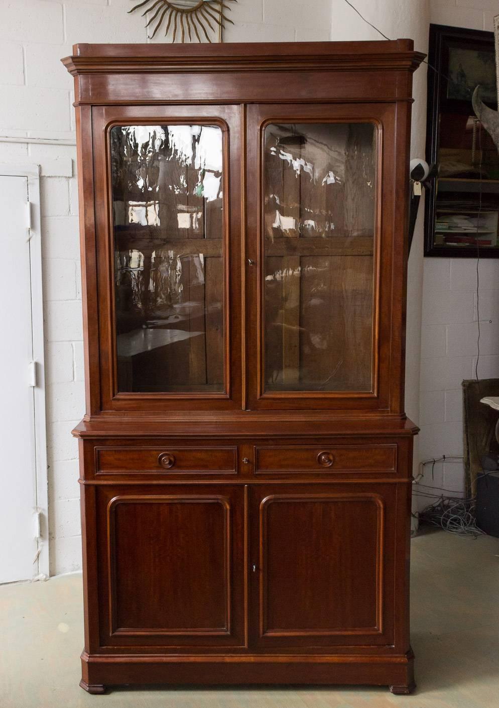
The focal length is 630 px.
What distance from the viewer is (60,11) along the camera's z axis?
2740 millimetres

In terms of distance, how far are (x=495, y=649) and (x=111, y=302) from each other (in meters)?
1.97

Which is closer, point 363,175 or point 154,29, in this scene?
point 363,175

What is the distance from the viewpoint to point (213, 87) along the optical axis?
2.04 m

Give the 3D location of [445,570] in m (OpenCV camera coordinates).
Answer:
(0.96, 1.06, 3.06)

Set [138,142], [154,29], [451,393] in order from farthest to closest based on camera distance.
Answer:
[451,393], [154,29], [138,142]

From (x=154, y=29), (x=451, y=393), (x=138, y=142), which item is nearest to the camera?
(x=138, y=142)

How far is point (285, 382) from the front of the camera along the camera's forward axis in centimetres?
220

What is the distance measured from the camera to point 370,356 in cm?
216

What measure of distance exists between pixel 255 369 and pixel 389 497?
64 centimetres

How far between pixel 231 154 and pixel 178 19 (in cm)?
121

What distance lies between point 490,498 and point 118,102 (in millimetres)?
2662

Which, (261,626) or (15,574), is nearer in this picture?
(261,626)

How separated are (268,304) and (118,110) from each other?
2.65 ft

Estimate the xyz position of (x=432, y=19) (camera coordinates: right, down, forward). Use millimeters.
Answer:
(970, -1774, 3320)

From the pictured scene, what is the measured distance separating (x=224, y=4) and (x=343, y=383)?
6.30 feet

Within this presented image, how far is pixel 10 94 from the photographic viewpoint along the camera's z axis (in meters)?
2.72

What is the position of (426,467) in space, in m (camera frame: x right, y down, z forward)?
(1.02, 0.65, 3.60)

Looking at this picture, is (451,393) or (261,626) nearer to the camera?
(261,626)

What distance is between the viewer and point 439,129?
3355 mm

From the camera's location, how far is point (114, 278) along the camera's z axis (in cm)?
212

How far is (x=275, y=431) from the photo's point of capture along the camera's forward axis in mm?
2117

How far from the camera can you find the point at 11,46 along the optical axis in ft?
8.88
